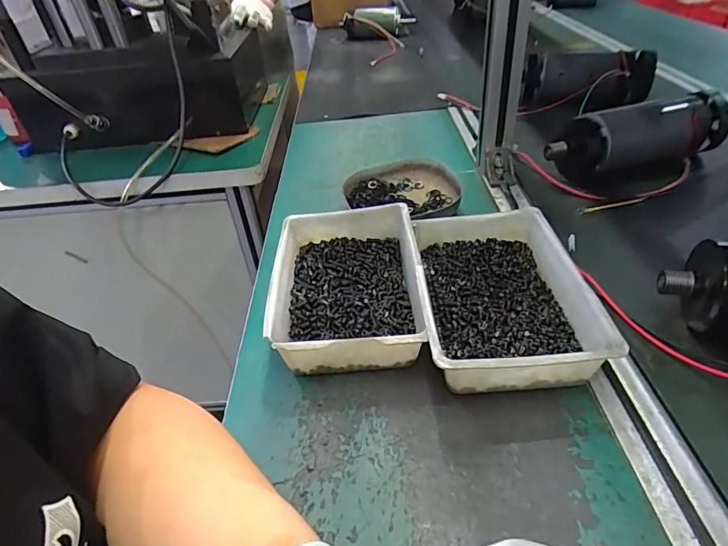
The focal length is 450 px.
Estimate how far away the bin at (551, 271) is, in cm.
41.8
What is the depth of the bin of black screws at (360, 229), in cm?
45.1
